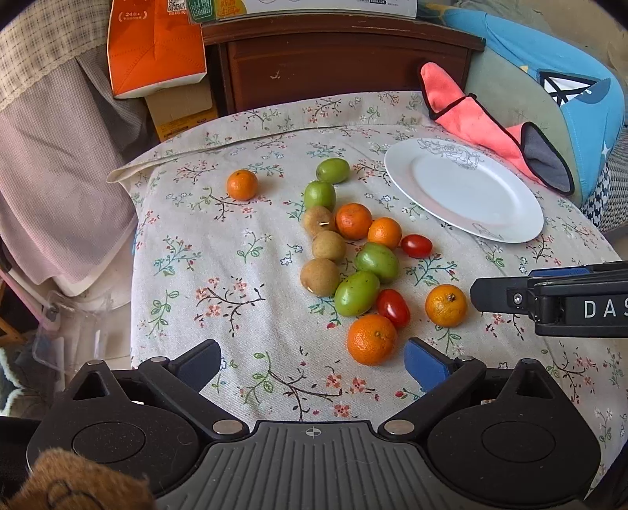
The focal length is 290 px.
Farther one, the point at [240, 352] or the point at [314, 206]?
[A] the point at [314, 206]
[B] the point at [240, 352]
A

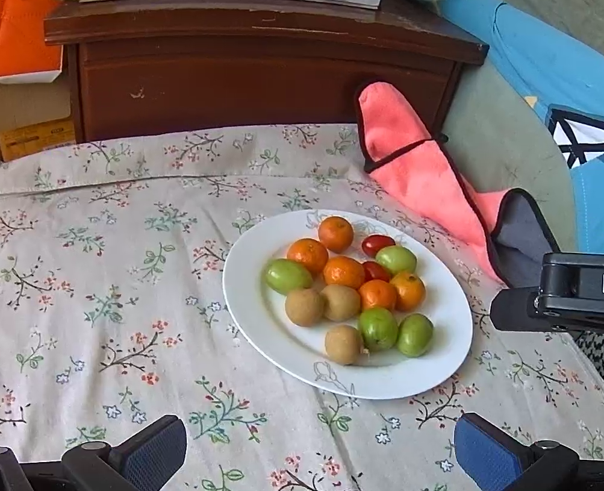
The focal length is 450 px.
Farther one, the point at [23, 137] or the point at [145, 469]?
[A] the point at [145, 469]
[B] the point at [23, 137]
B

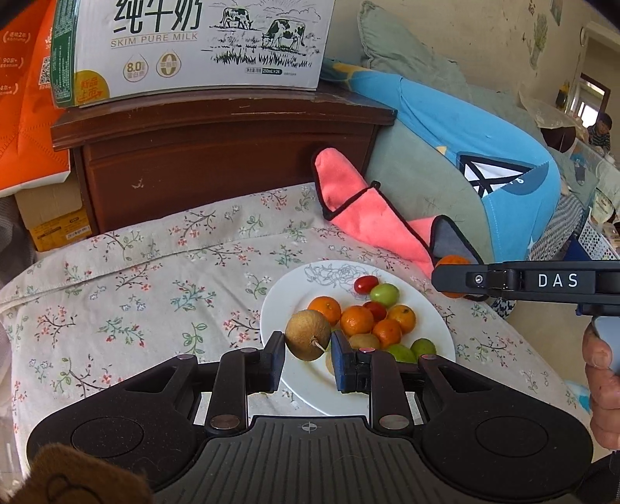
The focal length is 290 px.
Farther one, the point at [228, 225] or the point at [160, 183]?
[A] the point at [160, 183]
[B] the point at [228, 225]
B

